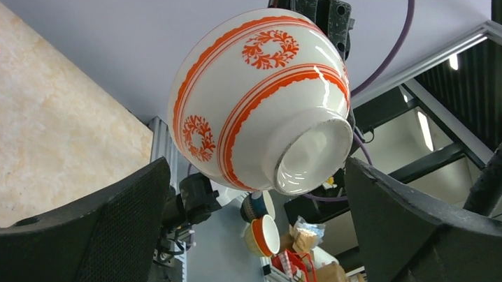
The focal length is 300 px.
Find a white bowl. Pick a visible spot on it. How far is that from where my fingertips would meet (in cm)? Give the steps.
Where the fingertips would meet: pixel (257, 164), depth ≈ 14.9 cm
White bowl: pixel (259, 102), depth ≈ 14.4 cm
Forward = object depth - fingertip depth = 14.4 - 14.9 = -0.5 cm
Right of the fingertips ≈ 0.1 cm
Down from the fingertips ≈ -3.0 cm
Distance = sqrt(forward^2 + right^2 + down^2) = sqrt((-0.5)^2 + 0.1^2 + (-3.0)^2) = 3.0 cm
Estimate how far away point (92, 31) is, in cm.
67.1
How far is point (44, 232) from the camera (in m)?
0.060
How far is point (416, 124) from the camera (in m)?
4.421
